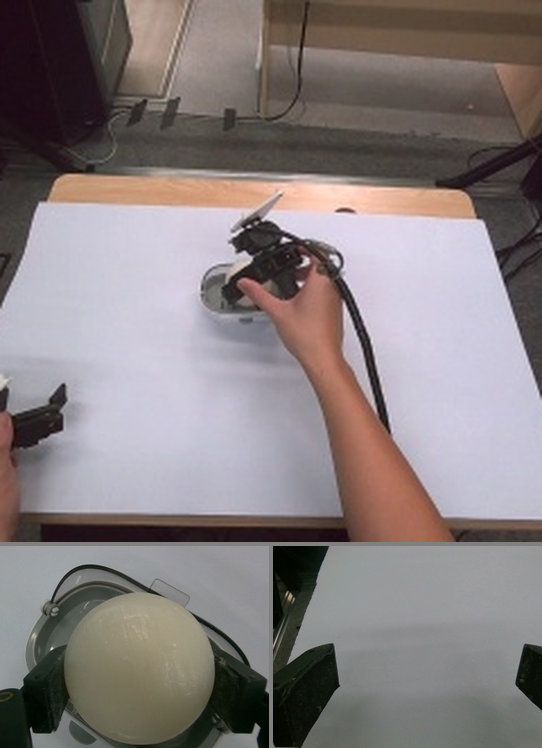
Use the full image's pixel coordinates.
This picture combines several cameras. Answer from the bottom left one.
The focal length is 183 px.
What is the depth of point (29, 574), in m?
0.178
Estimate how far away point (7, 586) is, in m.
0.180
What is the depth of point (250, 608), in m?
0.145
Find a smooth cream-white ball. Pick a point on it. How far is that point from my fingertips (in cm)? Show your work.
Where the fingertips would meet: pixel (134, 657), depth ≈ 11.2 cm
Smooth cream-white ball: pixel (138, 668), depth ≈ 7.1 cm
Ahead = object depth - fingertip depth = 7.1 - 11.2 = -4.1 cm
Right of the fingertips ≈ -0.2 cm
Down from the fingertips ≈ 0.2 cm
Total distance = √(ahead² + right² + down²) = √((-4.1)² + (-0.2)² + 0.2²) = 4.1 cm
